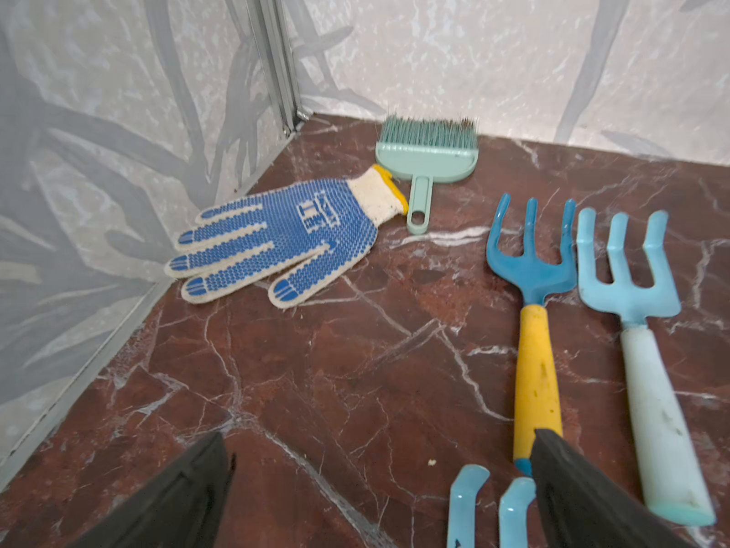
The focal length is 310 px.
**Would the gripper have to move left or right to meet the light-blue hand rake at column 673, row 484?**
Right.

**What is the depth gap between the gripper fingertips and the light-blue hand rake at column 673, row 484, along the approach direction only? Round it.**
About 0.03 m.

**vertical distance from gripper axis to the light-blue hand rake at column 673, row 484 (tool frame)? Round it.**
Down by 0.07 m.

